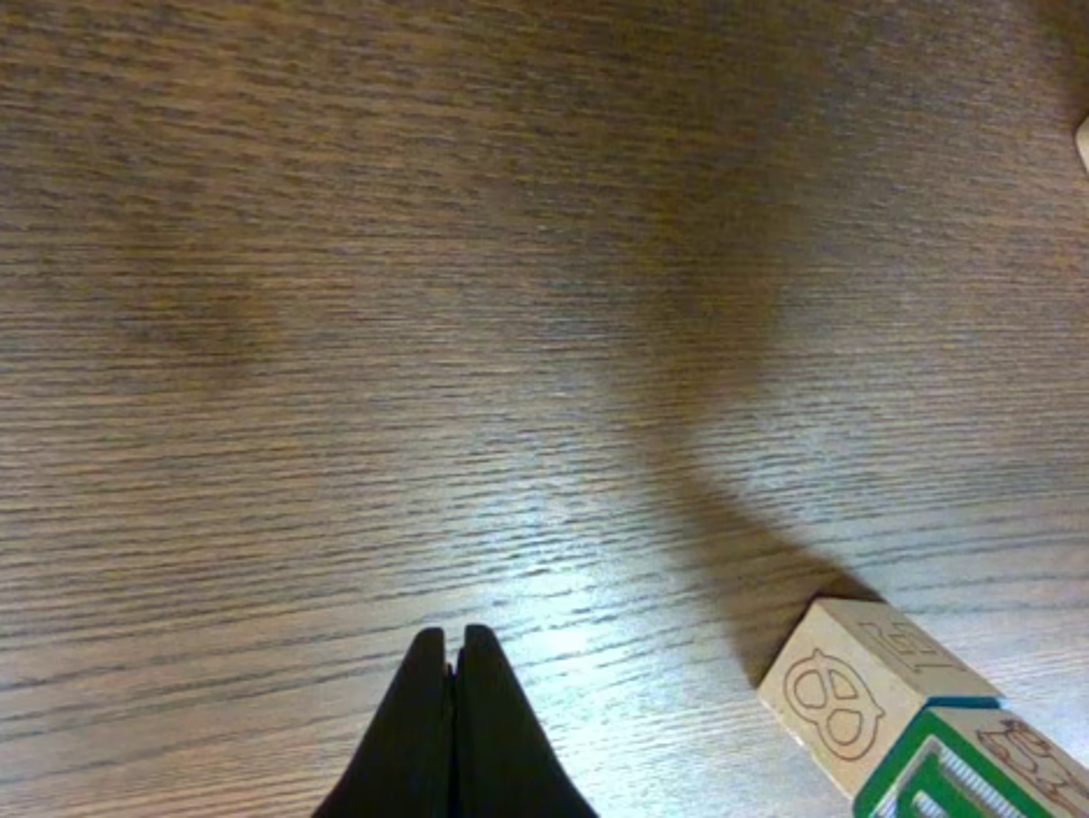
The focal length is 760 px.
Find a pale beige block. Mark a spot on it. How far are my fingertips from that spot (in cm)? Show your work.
Where the fingertips would meet: pixel (455, 668), depth ≈ 9.5 cm
Pale beige block: pixel (860, 670), depth ≈ 16.3 cm
Forward = object depth − fingertip depth = 16.3 − 9.5 = 6.8 cm
Right of the fingertips ≈ 8.8 cm
Down from the fingertips ≈ 2.5 cm
Total distance = √(forward² + right² + down²) = √(6.8² + 8.8² + 2.5²) = 11.4 cm
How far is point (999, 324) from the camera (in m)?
0.15
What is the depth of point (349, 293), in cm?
11.1
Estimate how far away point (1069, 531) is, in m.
0.20
